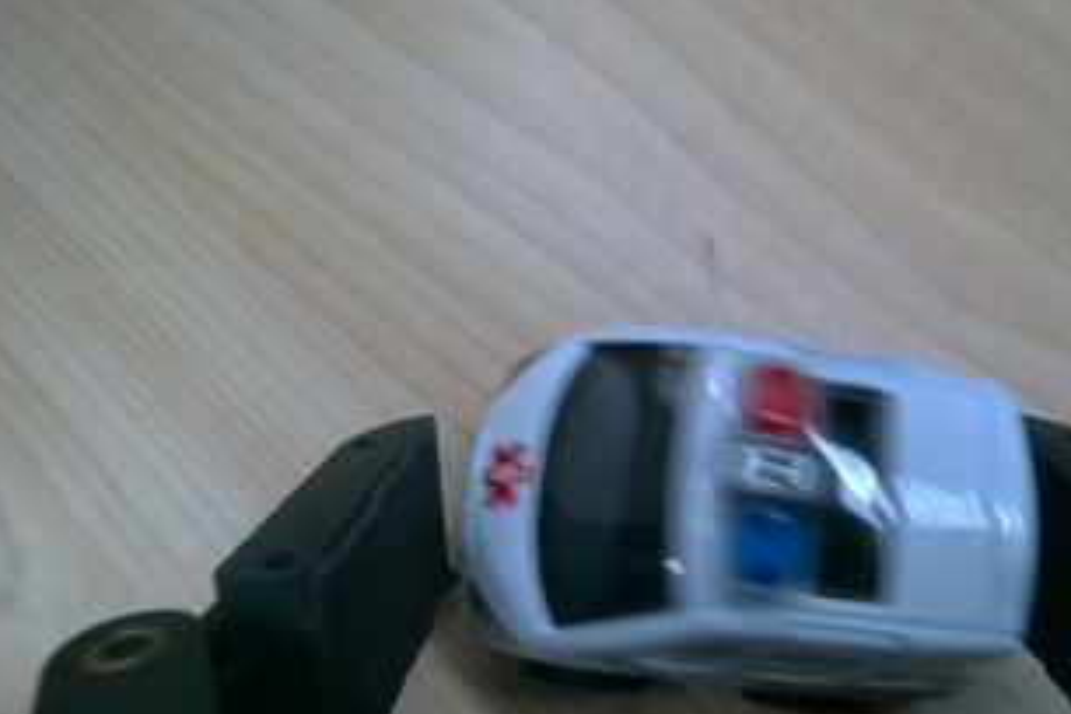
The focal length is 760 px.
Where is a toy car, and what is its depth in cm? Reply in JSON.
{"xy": [750, 516], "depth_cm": 8.2}
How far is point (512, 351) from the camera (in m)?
0.115
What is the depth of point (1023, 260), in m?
0.127
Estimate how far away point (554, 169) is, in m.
0.125
